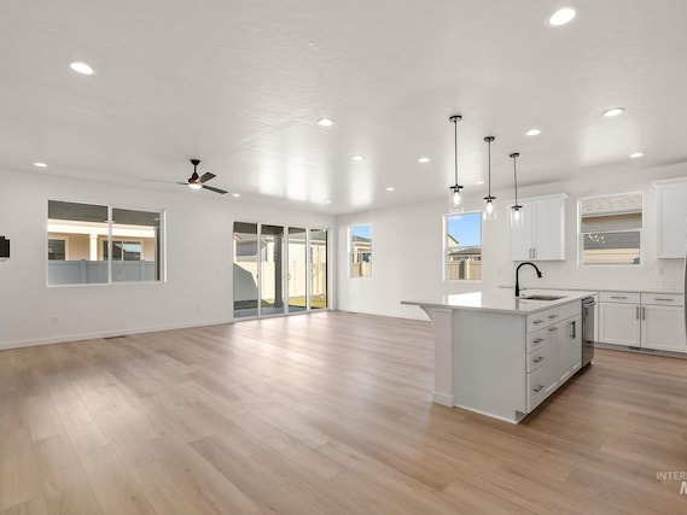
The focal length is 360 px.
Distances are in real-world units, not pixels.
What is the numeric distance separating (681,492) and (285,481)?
225 cm

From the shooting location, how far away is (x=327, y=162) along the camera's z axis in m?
5.05

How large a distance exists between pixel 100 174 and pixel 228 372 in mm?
3946

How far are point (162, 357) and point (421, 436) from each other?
153 inches

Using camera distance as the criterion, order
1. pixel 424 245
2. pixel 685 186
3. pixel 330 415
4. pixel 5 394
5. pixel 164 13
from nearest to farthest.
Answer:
pixel 164 13 < pixel 330 415 < pixel 5 394 < pixel 685 186 < pixel 424 245

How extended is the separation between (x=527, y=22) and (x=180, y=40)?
213 centimetres

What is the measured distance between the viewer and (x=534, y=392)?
9.64 feet

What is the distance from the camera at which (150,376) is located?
4204 mm

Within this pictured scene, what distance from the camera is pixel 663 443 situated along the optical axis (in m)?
2.50

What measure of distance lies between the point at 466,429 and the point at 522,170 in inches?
163

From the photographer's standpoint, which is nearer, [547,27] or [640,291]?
[547,27]

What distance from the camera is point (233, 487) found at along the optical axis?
211 cm

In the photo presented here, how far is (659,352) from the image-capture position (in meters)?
4.83

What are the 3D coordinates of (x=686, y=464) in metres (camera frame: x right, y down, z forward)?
(2.18, 1.32, 2.22)

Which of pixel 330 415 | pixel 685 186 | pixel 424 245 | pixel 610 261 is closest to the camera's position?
pixel 330 415

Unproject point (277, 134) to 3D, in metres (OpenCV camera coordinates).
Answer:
(-0.72, -1.35, 4.02)

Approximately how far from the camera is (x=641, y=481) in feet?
6.80

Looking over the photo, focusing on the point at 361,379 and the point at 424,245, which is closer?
the point at 361,379

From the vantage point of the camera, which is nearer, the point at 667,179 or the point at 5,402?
the point at 5,402

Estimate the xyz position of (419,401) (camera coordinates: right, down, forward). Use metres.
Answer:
(0.71, 1.33, 3.34)

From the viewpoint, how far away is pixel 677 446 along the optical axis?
2.45 metres

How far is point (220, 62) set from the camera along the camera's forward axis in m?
2.60

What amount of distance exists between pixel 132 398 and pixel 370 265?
663cm
